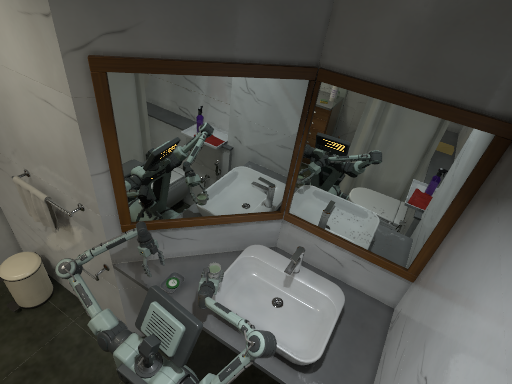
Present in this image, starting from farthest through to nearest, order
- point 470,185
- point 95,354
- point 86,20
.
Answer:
point 95,354 → point 470,185 → point 86,20

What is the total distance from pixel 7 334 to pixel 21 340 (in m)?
0.117

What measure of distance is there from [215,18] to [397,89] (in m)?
0.726

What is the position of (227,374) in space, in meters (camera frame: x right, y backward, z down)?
(-0.098, -1.094, 0.628)

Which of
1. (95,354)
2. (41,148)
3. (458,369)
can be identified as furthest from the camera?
(95,354)

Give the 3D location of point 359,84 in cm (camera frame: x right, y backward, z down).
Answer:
(41.1, -126.3, -42.7)

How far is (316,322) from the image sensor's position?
1.599m

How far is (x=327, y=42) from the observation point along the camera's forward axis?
127.2cm

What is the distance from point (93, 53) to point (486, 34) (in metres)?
1.304

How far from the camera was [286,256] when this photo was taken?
1.964m

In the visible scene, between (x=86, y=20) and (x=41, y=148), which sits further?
(x=41, y=148)

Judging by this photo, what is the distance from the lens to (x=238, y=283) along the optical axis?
5.642ft

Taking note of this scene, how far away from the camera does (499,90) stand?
3.491 ft

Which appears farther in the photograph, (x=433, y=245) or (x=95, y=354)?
(x=95, y=354)

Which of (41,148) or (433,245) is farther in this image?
(41,148)

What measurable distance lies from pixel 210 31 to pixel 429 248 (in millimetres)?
1305

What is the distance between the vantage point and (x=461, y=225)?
1.235m

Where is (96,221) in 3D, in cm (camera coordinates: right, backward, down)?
(-80.4, -160.3, 14.9)

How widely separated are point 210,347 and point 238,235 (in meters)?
0.992

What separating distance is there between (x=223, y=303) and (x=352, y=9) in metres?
1.404

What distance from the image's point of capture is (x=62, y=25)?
1.038 meters

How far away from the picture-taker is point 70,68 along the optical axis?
1.121m

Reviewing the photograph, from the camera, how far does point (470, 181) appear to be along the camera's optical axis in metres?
1.224
